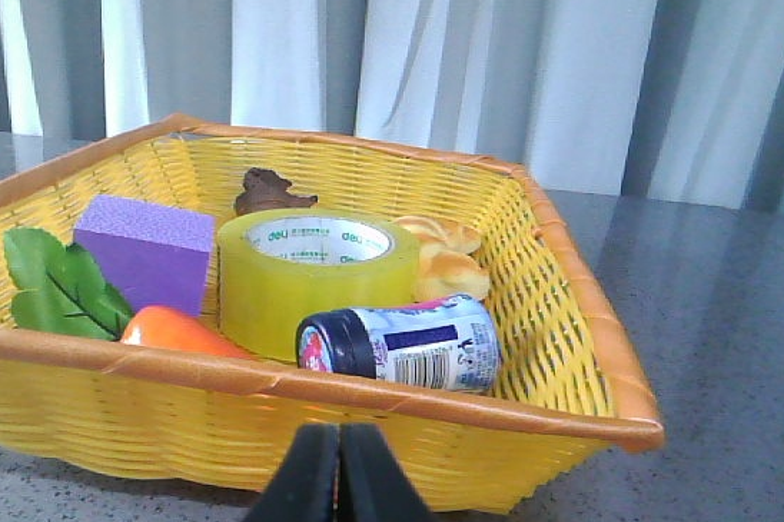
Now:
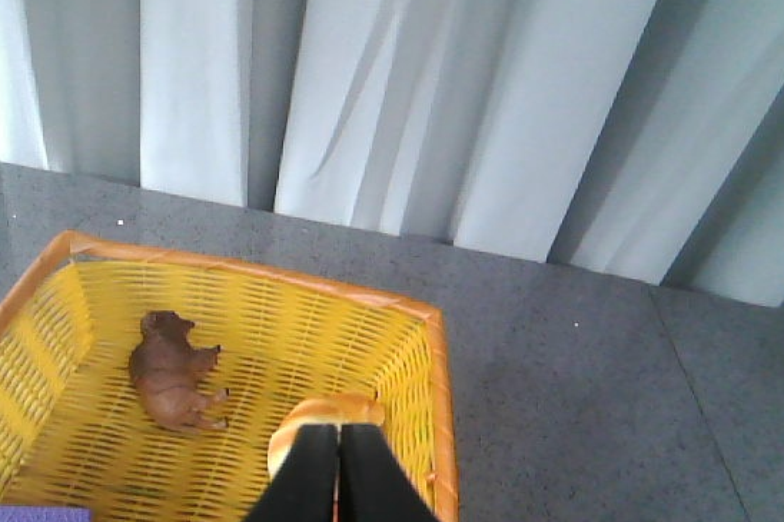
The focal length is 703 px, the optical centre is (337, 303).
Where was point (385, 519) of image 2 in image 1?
on the gripper
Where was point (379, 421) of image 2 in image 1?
[476, 243]
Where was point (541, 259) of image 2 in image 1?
[616, 192]
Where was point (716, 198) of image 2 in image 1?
[776, 112]
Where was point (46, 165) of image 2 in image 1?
hidden
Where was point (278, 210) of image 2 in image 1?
hidden
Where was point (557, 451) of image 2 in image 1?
[664, 285]
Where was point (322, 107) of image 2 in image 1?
[392, 49]
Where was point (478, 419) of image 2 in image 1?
hidden
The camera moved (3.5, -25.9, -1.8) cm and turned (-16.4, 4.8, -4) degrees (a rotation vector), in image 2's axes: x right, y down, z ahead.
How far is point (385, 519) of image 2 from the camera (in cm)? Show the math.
Match in image 1: it moves with the camera, so can't triangulate
Estimated depth ~ 8.2 cm
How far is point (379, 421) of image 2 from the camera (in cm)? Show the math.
Match in image 1: (476, 243)
Lens distortion: small
With the camera's turn undone = (476, 243) rotated by (16.4, -4.8, 4) degrees = (434, 40)
Shift in y = 40 - 421 = -381 px
Pixels from centre = 40 - 303 = -263 px
Depth = (focal length * move down - pixels from centre * move ahead) / shift = (703 * (-25.9) - (-263) * (-1.8)) / (-381) = (-18207.7 - 473.4) / (-381) = -18681.1 / (-381) = 49.0 cm
